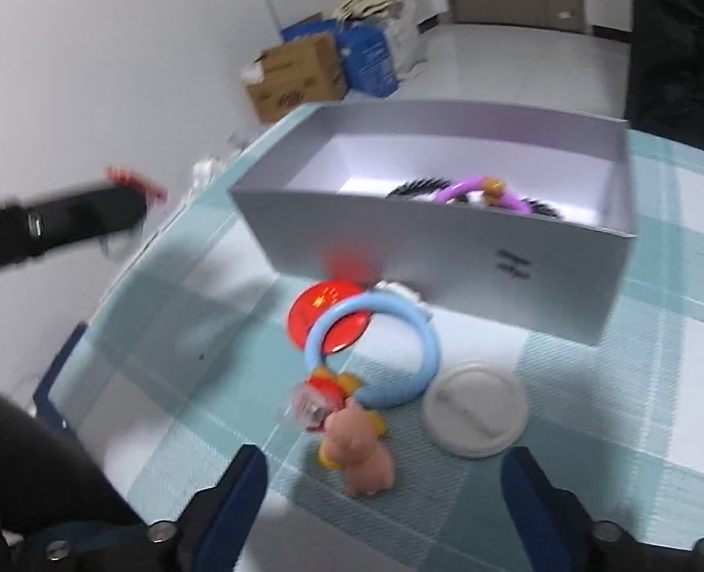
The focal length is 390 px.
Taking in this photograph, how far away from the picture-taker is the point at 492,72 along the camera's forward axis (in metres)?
1.377

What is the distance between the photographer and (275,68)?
102.6 cm

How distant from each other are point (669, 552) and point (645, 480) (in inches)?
2.69

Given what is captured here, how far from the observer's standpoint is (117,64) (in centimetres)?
79.2

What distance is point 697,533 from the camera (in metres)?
0.077

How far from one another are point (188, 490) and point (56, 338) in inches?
39.46

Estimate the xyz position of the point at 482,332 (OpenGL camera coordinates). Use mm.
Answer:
(57, -20, -165)

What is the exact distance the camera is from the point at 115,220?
0.110 metres

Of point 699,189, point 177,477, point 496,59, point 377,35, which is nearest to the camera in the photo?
point 177,477

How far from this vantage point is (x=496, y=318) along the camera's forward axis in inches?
6.46

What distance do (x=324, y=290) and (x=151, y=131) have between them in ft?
3.415

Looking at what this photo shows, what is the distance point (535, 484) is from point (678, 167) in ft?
0.882

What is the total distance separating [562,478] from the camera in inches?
4.47

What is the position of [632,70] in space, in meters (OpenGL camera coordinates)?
(0.409, 0.357, -0.419)

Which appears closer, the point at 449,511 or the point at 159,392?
the point at 449,511

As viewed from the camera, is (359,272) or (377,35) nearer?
(359,272)

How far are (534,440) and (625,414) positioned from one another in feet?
0.132

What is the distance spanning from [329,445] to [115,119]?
1092 mm

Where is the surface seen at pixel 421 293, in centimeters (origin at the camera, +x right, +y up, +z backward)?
(3.2, -0.3, -17.9)

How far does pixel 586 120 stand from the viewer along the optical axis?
15.9 cm

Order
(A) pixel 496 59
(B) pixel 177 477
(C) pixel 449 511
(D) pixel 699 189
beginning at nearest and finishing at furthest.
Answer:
(C) pixel 449 511 < (B) pixel 177 477 < (D) pixel 699 189 < (A) pixel 496 59

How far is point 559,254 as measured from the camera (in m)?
0.120

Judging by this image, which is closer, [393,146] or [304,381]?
[304,381]
